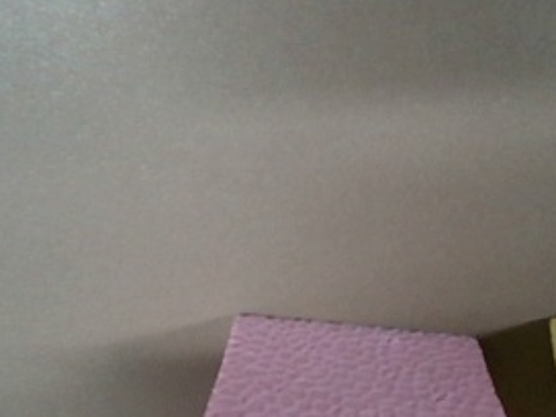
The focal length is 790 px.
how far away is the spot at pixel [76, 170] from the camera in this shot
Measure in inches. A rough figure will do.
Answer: 7 inches
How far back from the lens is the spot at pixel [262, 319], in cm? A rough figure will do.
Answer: 19 centimetres
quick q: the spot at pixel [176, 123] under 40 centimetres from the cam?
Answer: yes
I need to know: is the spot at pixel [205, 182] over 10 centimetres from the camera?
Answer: yes
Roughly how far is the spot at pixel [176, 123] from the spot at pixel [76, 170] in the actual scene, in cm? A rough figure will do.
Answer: 3 centimetres
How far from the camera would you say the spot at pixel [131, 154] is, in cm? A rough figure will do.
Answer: 19 centimetres
